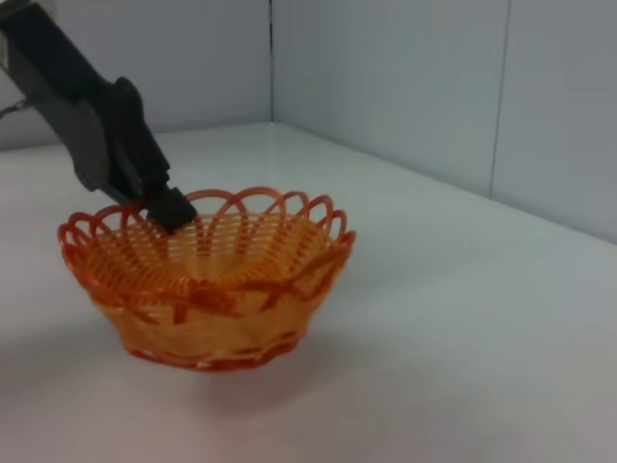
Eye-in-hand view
Along the camera's viewing axis, the surface at 437,384 is 39.0 cm out.
From the viewpoint of this photo, the surface at 310,422 is 35.9 cm away.
Depth-wise, of the surface at 533,6 and the surface at 218,264, the nearer is the surface at 218,264.
The camera is separated from the surface at 213,202 by 68.0 cm.
The camera is separated from the surface at 496,193 by 69.5 cm.
From the lens, the surface at 38,198 is about 69.2 cm away.
